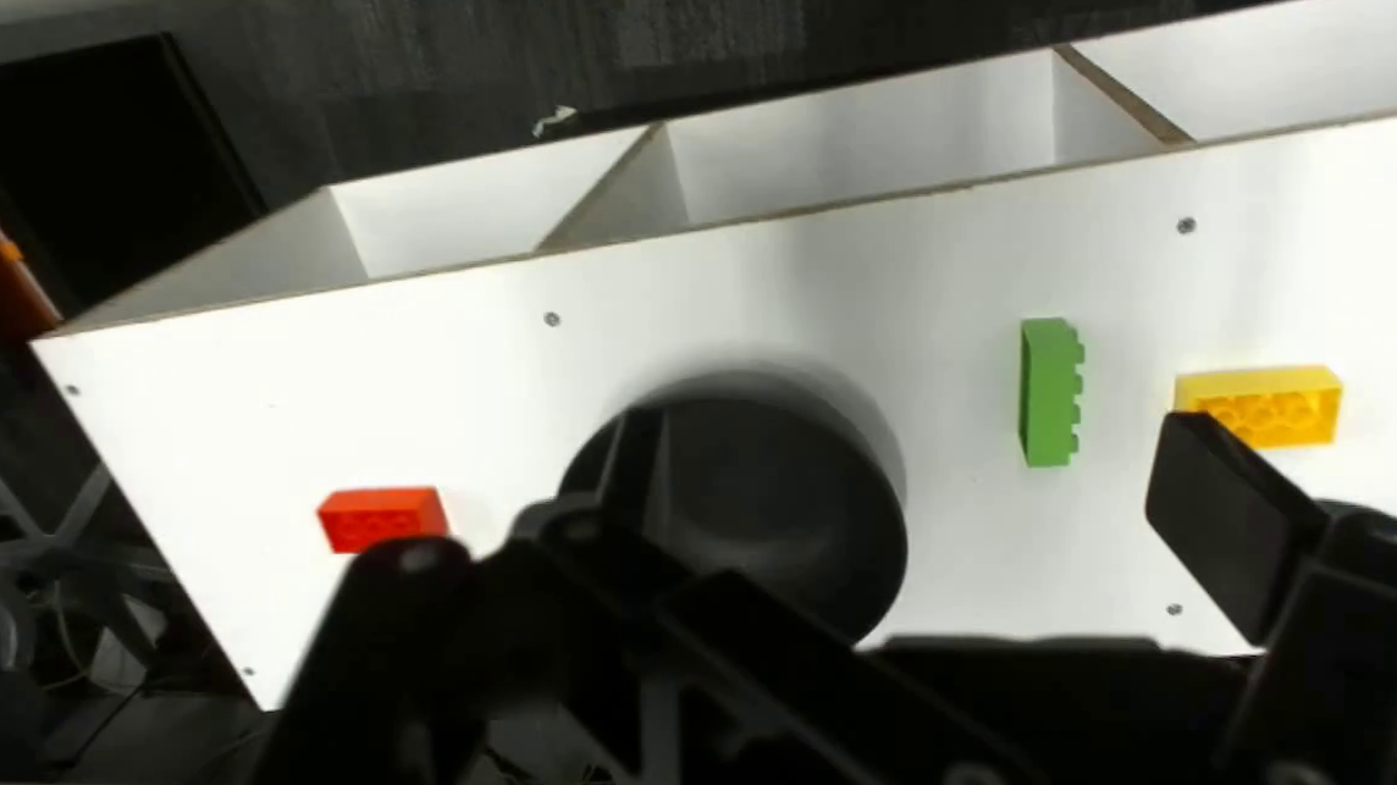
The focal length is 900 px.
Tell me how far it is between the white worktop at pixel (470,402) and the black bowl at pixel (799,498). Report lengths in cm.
19

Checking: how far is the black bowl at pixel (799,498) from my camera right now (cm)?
47

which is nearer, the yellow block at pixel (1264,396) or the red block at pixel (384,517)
yellow block

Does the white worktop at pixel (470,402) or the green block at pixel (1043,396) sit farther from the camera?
white worktop

